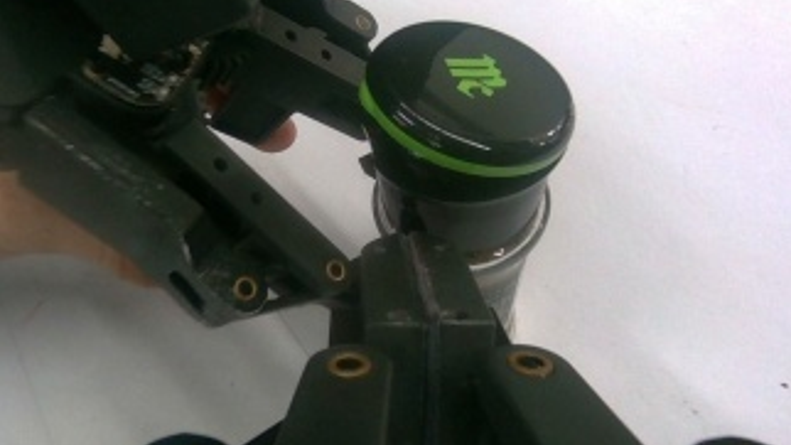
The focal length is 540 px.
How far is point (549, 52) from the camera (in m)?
0.262
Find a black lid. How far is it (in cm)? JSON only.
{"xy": [465, 94], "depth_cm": 9.8}
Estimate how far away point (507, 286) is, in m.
0.119
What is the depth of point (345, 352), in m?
0.072
